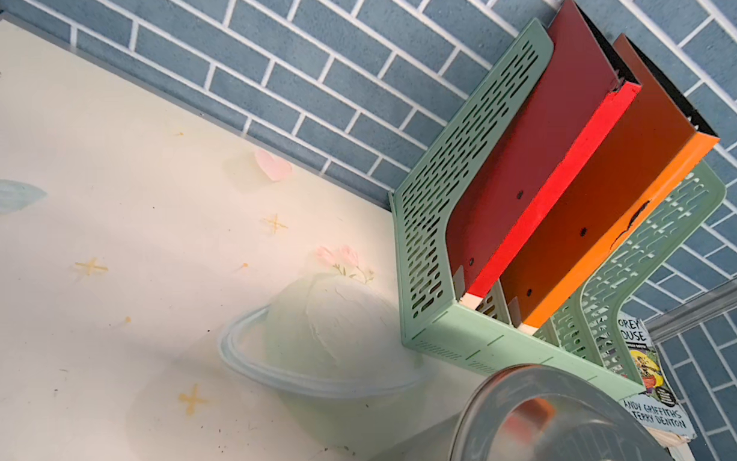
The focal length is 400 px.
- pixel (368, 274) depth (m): 0.51
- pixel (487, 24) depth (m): 0.49
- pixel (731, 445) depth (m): 0.71
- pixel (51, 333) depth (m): 0.28
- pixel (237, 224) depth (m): 0.44
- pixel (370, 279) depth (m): 0.50
